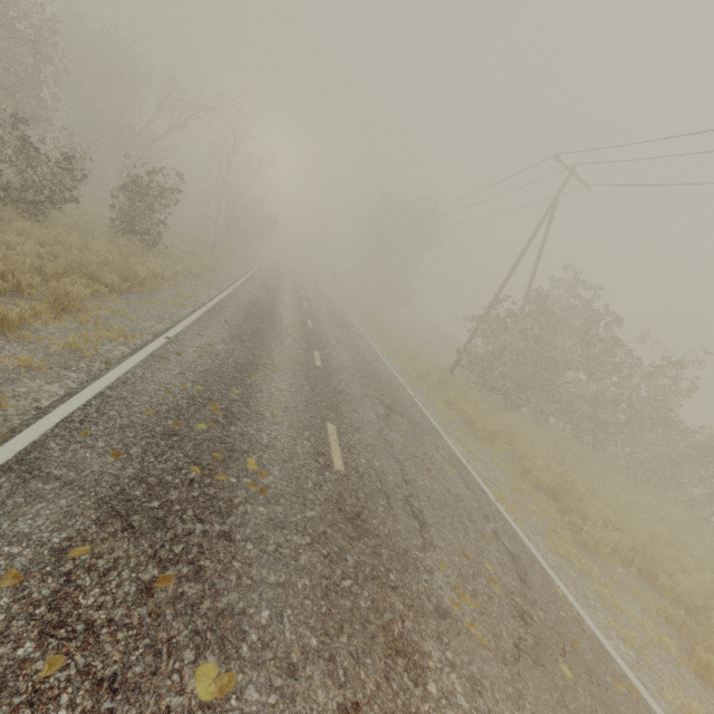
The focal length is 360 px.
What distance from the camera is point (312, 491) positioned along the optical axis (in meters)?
4.72

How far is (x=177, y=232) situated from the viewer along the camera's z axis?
25.3 m

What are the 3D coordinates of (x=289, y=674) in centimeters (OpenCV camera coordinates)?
(-49, 232, 261)

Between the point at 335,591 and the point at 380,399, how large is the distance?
6578 millimetres

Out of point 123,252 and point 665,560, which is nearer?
point 665,560

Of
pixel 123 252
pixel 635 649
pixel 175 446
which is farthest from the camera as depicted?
pixel 123 252

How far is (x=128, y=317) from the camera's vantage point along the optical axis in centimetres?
824

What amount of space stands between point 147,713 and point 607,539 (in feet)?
26.8

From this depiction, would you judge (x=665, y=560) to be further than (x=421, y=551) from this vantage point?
Yes

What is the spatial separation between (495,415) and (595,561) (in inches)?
296

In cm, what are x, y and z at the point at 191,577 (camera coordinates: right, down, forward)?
(-138, 184, 298)

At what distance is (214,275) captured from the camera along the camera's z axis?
18203 mm

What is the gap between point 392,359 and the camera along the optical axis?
17703 mm

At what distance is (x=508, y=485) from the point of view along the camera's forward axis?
8766mm

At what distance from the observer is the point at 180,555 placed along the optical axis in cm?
313

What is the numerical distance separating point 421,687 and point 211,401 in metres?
4.58

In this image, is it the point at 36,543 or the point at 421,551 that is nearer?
the point at 36,543

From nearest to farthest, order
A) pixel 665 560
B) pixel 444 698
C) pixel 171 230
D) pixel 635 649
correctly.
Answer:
pixel 444 698 → pixel 635 649 → pixel 665 560 → pixel 171 230

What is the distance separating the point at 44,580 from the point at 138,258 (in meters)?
12.1

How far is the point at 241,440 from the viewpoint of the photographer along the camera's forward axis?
16.9 feet

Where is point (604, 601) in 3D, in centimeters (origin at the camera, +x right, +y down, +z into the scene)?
(399, 395, 576)

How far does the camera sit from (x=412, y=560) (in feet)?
14.2
